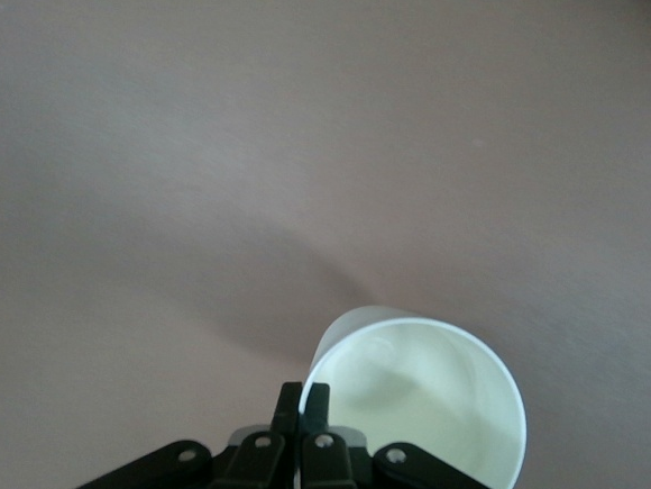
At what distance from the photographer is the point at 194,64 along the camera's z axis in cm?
26.0

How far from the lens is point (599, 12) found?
243 millimetres

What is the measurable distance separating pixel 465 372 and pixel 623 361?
13.8 centimetres

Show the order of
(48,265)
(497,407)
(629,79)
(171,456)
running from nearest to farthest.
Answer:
(171,456) → (497,407) → (629,79) → (48,265)

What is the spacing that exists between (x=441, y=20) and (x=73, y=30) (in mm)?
218

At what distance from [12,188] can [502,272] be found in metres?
0.301

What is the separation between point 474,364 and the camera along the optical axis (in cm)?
16.7

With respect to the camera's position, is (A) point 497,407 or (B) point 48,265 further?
(B) point 48,265

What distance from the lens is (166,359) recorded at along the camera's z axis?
10.51 inches

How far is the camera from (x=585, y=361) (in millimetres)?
249

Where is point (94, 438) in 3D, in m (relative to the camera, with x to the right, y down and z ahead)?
(-0.147, 0.124, 0.272)

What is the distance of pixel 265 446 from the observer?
114 millimetres

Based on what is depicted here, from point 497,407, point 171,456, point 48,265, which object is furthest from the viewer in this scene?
point 48,265

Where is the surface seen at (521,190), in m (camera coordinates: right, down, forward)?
(0.113, -0.031, 0.249)

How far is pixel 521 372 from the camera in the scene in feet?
0.826

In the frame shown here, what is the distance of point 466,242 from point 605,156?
92mm

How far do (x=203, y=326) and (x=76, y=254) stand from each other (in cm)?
9.1

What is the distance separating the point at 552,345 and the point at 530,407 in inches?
1.55

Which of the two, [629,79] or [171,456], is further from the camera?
[629,79]

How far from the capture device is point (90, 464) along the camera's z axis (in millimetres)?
273

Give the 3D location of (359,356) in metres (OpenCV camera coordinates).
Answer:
(0.017, 0.054, 0.208)

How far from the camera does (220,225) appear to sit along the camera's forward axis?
0.262 m

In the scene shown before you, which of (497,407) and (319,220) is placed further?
(319,220)
